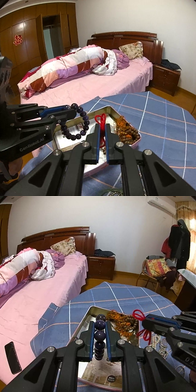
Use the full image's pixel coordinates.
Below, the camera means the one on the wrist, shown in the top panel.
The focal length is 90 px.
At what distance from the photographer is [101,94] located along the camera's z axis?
69.7 centimetres

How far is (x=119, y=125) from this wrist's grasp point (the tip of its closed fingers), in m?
0.114

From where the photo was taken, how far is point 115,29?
5.895ft

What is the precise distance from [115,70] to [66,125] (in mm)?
924

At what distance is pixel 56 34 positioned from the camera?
7.842ft

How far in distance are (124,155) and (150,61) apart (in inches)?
73.11

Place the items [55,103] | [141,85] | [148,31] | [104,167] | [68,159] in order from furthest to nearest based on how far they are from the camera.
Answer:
[148,31]
[141,85]
[55,103]
[104,167]
[68,159]

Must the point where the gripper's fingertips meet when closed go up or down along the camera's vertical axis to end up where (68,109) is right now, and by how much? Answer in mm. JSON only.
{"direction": "up", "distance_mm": 24}

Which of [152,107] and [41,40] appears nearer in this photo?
[152,107]

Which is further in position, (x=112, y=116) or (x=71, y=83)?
(x=71, y=83)

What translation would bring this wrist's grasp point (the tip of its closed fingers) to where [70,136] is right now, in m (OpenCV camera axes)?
(-0.063, 0.035, 0.044)

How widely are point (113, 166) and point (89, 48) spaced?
42.67 inches

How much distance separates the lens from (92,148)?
72 mm

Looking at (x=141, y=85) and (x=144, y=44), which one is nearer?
(x=141, y=85)

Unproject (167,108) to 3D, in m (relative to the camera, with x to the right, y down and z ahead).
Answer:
(0.280, 0.038, 0.296)

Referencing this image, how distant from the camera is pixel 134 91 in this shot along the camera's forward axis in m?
0.984

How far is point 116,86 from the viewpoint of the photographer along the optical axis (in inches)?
31.25

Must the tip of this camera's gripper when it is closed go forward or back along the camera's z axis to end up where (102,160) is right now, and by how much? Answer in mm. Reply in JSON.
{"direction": "forward", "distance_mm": 59}

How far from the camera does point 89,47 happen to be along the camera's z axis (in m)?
0.968

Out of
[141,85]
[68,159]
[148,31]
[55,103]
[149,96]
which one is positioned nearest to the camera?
[68,159]

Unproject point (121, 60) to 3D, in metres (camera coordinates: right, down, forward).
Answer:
(0.306, -0.498, 1.140)

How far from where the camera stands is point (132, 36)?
1530mm

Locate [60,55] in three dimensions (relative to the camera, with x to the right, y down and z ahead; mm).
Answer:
(-1271, -1481, 2752)

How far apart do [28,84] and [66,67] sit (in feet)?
1.485

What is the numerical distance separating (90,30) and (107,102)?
9.337ft

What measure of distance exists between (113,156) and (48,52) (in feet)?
12.697

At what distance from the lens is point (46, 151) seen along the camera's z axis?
0.199m
